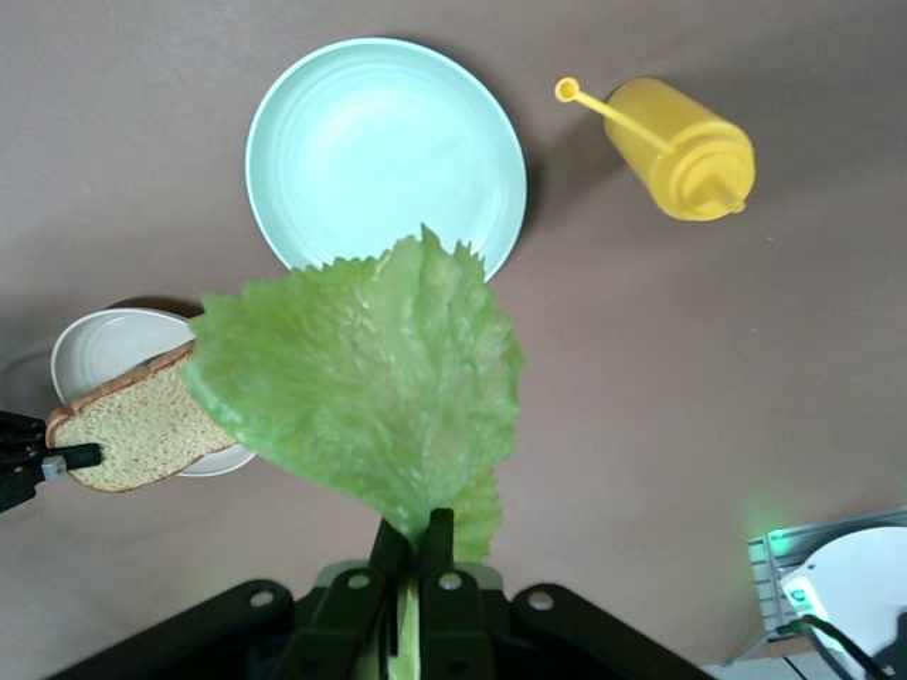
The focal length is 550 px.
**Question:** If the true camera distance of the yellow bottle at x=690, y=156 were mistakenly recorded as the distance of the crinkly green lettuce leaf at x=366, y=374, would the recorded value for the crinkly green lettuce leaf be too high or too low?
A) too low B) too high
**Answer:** B

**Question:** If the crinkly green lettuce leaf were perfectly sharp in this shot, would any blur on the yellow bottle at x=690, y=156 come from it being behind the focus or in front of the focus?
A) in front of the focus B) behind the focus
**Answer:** B

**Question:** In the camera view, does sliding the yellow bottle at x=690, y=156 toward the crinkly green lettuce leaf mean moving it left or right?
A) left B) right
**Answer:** A

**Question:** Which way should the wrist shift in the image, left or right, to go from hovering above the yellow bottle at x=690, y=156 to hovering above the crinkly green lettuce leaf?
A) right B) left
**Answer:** B

